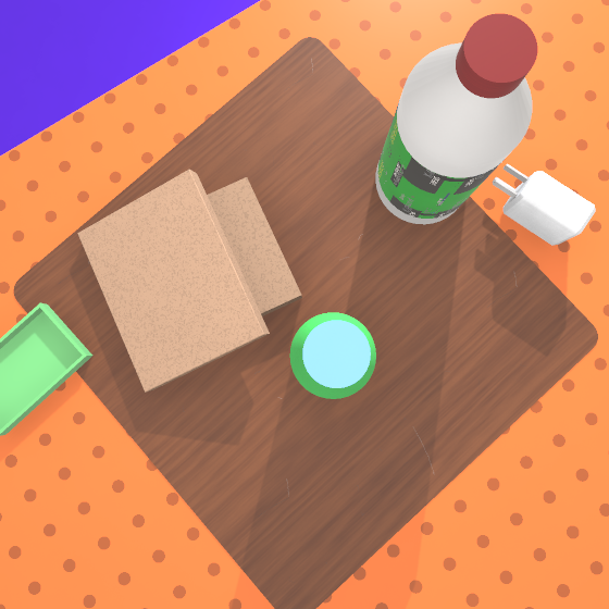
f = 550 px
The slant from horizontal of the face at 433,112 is 59°.
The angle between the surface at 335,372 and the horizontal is 0°.
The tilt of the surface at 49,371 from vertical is 90°.
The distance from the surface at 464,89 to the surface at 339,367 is 133 mm.
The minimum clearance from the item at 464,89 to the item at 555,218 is 11 mm.
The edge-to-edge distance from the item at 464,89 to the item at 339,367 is 86 mm.
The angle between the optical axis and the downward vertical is 6°.
